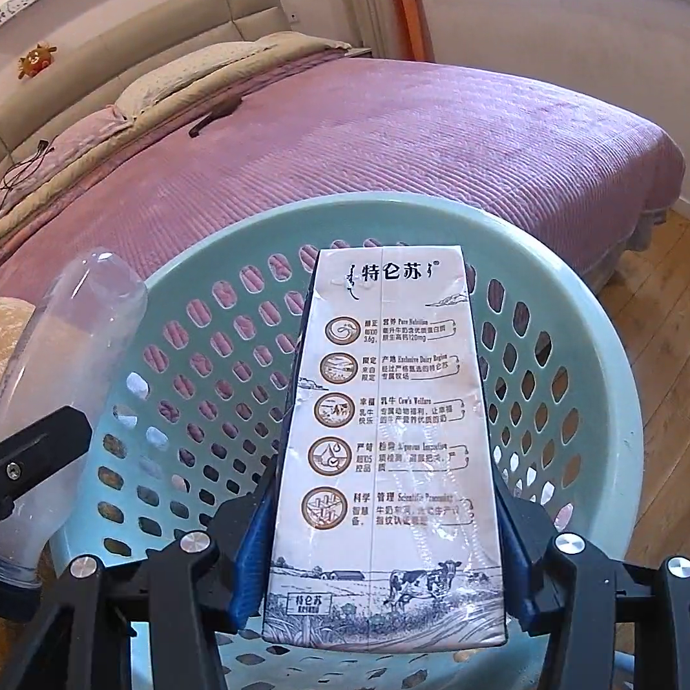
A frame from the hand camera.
Which way should the purple cover at (555, 161) slide to get closer to the centre of the photo, right or left?
Left

Should someone behind the camera, looking the same way, grab the purple cover at (555, 161) with their right or left hand to avoid reaching across their body?
Right

